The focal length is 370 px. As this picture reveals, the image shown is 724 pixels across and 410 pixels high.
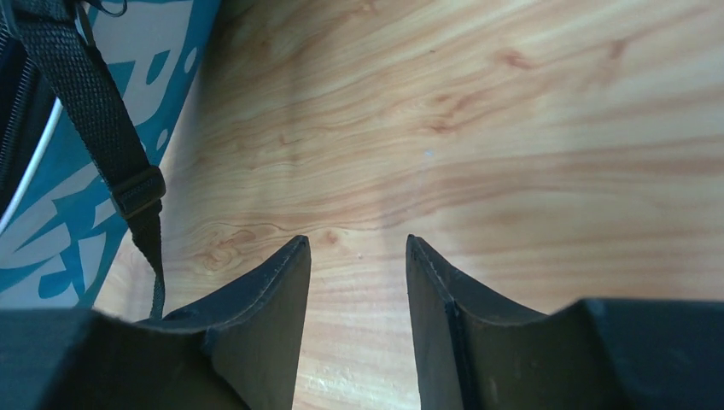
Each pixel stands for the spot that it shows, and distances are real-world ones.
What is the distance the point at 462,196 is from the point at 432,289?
9.7 cm

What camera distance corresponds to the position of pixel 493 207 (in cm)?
17.0

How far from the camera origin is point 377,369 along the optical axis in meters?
0.209

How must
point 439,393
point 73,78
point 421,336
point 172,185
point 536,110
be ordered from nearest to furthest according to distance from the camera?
point 439,393 → point 421,336 → point 73,78 → point 536,110 → point 172,185

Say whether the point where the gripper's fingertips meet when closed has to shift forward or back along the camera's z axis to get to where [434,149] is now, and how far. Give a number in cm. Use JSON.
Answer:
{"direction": "forward", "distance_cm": 4.0}

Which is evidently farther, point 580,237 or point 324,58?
point 324,58

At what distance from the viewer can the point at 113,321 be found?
0.037 m

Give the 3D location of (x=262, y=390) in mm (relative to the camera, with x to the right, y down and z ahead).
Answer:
(-21, 41, 79)

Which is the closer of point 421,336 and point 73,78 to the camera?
point 421,336

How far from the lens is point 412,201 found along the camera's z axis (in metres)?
0.196

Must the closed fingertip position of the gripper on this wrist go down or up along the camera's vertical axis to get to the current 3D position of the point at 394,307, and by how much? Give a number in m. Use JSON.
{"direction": "down", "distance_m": 0.040}

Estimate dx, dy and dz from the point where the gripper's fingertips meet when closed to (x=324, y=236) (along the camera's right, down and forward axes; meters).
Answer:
(-0.016, 0.003, 0.087)

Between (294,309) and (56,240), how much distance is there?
19.9 cm

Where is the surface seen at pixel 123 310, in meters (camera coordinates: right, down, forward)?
(-0.290, 0.133, 0.447)

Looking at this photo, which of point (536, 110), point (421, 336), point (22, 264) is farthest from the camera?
point (22, 264)

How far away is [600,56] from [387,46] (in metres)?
0.107

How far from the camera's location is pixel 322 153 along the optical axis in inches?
9.38

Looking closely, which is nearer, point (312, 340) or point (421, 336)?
point (421, 336)

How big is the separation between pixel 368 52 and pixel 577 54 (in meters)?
0.111

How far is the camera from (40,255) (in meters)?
0.218

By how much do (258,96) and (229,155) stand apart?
0.057 meters

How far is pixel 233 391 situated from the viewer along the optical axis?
6.4 centimetres

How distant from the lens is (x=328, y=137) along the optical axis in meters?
0.235

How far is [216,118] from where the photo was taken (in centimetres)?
31.9

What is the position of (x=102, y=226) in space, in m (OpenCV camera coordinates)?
(-0.185, 0.017, 0.262)

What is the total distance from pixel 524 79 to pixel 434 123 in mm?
46

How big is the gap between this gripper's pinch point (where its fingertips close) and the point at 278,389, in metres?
0.064
